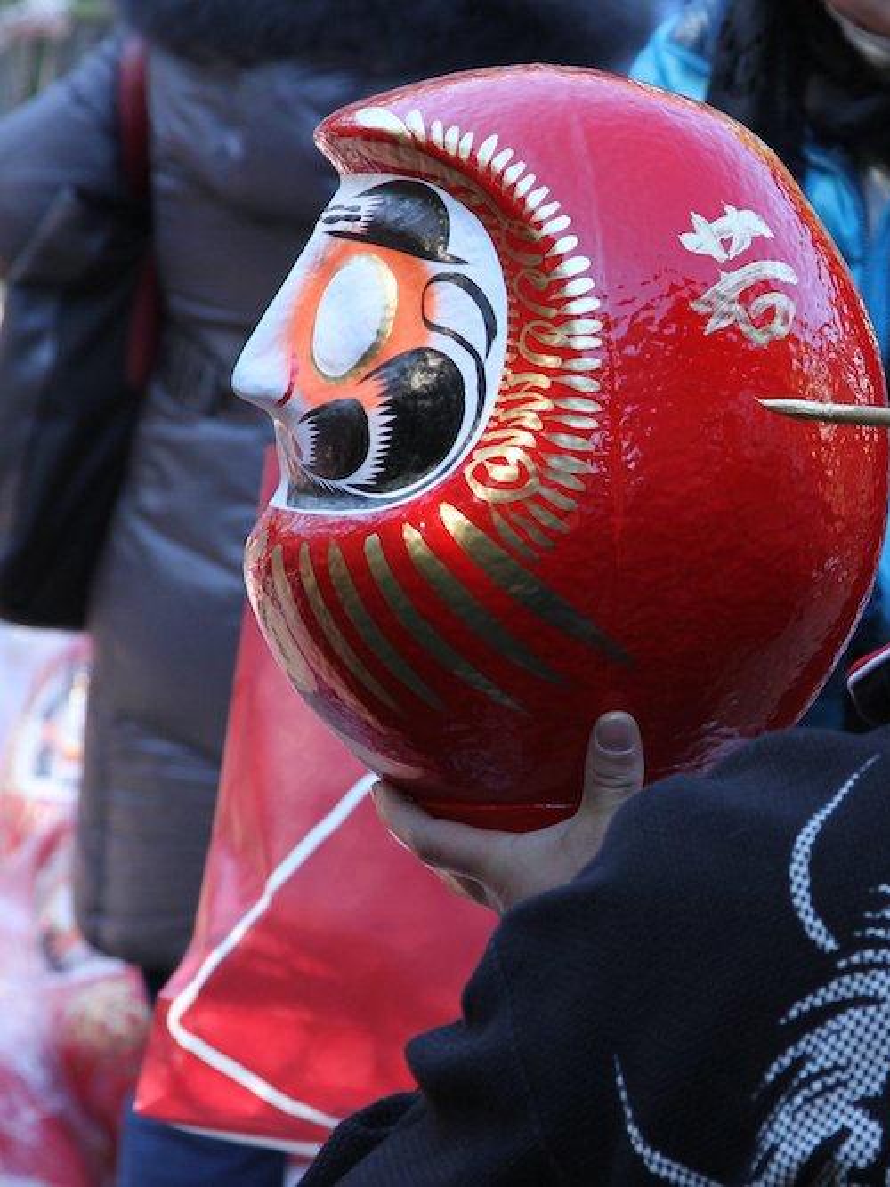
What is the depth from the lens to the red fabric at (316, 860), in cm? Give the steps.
Edges: (255, 619), (142, 1114)
Physical size parallel to the image plane: about 19.8 cm
Size in pixels = sqrt((255 - 142)^2 + (1114 - 619)^2) = 508 px
Focal length: about 9170 px
Depth = focal length * physical size / size in pixels = 9170 * 19.8 / 508 = 357.4 cm
